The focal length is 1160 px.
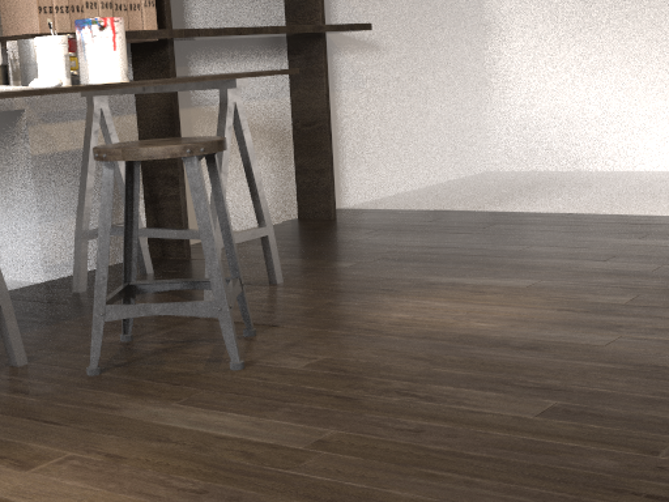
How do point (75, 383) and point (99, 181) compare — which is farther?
point (99, 181)

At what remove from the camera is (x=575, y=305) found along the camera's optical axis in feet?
10.2

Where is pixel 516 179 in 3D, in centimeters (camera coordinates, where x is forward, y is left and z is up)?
(614, -95, 37)

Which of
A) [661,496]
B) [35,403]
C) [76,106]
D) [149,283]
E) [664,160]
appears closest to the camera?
[661,496]

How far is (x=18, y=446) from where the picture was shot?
216 cm

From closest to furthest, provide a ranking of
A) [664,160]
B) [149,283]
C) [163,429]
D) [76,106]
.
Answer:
[163,429], [149,283], [76,106], [664,160]

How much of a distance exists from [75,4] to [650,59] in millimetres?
3423

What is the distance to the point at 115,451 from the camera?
6.90 ft

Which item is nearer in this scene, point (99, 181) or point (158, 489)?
point (158, 489)

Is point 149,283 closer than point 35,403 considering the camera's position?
No

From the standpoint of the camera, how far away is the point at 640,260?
3.67 metres

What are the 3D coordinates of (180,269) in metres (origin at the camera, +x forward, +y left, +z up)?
(3.99, 0.53, -0.07)

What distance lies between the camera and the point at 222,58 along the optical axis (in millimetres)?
4676

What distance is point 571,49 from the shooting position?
6288mm

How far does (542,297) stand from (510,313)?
0.68 ft

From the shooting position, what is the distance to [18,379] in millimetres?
2653

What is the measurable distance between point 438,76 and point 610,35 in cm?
91

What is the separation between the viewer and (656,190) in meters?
5.37

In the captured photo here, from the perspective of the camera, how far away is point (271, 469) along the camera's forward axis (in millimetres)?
1972

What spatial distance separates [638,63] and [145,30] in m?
3.11

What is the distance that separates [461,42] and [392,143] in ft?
2.94

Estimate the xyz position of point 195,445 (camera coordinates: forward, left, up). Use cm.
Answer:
(212, 26, -36)

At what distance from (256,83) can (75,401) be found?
264cm
